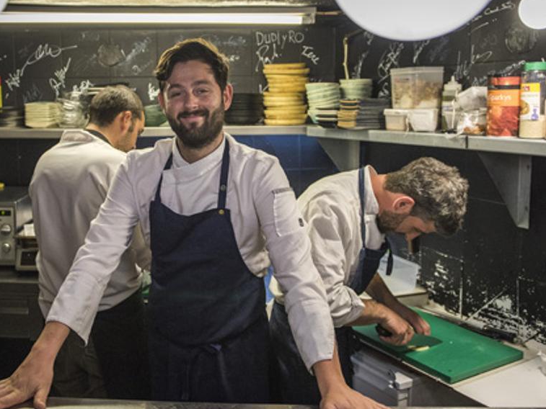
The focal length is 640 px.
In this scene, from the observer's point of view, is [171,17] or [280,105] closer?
[171,17]

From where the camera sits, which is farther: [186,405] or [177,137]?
[177,137]

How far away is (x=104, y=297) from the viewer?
2.77 m

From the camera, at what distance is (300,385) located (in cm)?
247

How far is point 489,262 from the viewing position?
296 centimetres

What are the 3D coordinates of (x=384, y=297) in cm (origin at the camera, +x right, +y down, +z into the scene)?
(48, 40, 283)

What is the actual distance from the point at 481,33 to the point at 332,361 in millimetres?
1803

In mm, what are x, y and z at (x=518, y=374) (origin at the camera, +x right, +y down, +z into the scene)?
(903, 628, 2479)

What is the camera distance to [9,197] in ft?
11.8

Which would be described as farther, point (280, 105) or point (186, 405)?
point (280, 105)

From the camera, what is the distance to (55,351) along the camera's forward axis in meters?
1.71

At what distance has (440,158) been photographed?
3.27 meters

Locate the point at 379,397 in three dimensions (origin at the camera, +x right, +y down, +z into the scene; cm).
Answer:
(43, 79, 267)

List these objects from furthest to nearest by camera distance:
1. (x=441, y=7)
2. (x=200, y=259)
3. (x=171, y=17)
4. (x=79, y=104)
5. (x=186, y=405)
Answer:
(x=79, y=104)
(x=171, y=17)
(x=200, y=259)
(x=186, y=405)
(x=441, y=7)

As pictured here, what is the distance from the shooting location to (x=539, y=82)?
87.4 inches

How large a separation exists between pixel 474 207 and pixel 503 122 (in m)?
0.78

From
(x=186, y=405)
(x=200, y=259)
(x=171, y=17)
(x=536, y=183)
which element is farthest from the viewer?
(x=171, y=17)

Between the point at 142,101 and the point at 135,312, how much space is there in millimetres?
1667

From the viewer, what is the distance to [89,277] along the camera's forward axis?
1884mm

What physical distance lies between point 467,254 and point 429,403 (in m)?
0.80

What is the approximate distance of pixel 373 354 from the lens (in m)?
2.72

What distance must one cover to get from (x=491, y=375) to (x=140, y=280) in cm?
152

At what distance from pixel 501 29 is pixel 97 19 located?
185 cm
